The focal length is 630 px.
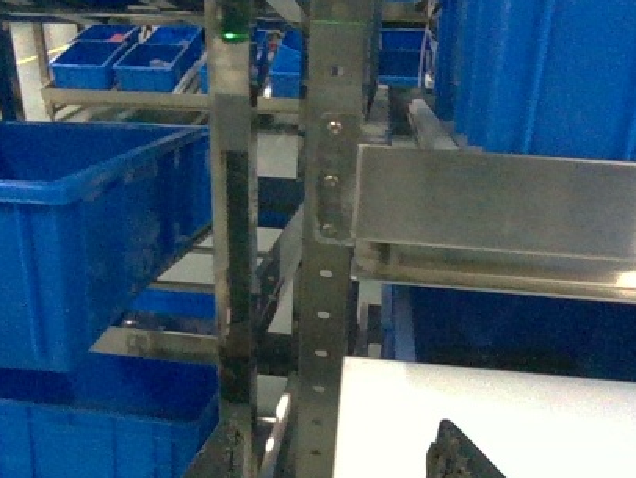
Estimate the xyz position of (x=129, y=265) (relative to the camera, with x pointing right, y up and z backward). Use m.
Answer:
(-0.190, -0.027, -0.615)

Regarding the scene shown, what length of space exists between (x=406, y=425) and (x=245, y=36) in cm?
34.4

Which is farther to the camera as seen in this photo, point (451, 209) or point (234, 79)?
point (234, 79)

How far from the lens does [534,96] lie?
435 millimetres

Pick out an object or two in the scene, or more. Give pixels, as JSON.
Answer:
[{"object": "white tabletop", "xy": [550, 455]}]

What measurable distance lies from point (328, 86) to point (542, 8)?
16.4cm

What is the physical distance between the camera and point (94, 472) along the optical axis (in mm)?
906

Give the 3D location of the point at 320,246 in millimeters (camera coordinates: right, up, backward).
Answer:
(0, -7, -538)

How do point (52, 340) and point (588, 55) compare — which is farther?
point (52, 340)

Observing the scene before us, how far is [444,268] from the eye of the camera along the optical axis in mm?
513

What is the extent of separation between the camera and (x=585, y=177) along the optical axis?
1.441ft

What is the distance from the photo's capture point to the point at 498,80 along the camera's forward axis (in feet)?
1.45

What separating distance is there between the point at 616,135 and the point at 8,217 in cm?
44.9

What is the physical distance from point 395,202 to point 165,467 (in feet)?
2.05

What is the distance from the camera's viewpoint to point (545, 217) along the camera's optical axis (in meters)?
0.45

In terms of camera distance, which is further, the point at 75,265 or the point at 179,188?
the point at 179,188

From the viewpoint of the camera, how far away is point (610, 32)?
0.41m

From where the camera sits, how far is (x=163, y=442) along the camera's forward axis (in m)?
0.89
